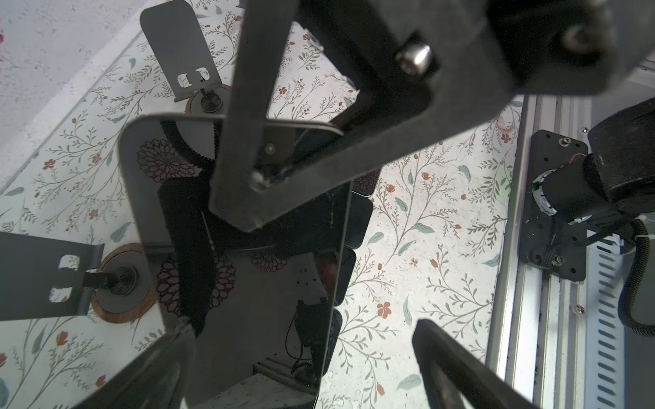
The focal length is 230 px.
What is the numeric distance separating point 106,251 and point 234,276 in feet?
1.117

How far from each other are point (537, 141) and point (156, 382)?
488 millimetres

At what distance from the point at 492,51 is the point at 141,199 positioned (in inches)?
3.79

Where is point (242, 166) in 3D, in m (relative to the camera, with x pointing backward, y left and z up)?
(-0.063, 0.018, 0.009)

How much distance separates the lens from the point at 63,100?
416mm

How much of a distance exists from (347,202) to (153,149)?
63 mm

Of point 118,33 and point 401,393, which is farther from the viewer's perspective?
point 118,33

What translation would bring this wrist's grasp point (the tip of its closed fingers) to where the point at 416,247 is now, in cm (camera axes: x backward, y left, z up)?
(-21.1, -14.5, -0.7)

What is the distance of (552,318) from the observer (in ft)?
0.894

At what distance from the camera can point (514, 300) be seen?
280mm

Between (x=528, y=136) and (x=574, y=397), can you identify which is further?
(x=528, y=136)

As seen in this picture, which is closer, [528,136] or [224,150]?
[224,150]

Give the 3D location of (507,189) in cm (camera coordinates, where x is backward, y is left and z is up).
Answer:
(-32.7, -28.5, 1.7)

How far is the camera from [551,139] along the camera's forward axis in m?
0.336

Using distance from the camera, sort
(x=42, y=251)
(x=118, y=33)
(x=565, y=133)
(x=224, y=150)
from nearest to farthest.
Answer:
(x=224, y=150)
(x=42, y=251)
(x=565, y=133)
(x=118, y=33)

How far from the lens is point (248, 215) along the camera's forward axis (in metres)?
0.070

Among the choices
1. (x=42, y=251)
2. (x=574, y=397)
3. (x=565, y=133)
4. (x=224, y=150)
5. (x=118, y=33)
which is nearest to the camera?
(x=224, y=150)

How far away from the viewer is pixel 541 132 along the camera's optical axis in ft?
1.119

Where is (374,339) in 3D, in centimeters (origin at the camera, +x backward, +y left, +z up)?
(-27.3, -7.9, -15.3)

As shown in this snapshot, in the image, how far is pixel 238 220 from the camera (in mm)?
71

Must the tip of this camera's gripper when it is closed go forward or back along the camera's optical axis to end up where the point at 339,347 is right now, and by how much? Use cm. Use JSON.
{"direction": "forward", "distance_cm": 17.7}

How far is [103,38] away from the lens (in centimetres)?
44.5

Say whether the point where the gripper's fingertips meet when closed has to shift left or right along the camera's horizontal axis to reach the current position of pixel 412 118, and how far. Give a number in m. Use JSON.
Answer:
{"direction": "right", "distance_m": 0.026}

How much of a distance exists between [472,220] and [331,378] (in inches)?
10.46

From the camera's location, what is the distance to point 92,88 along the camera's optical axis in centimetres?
41.7

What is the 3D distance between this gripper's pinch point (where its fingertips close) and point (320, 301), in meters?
0.013

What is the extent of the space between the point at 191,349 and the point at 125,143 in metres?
0.070
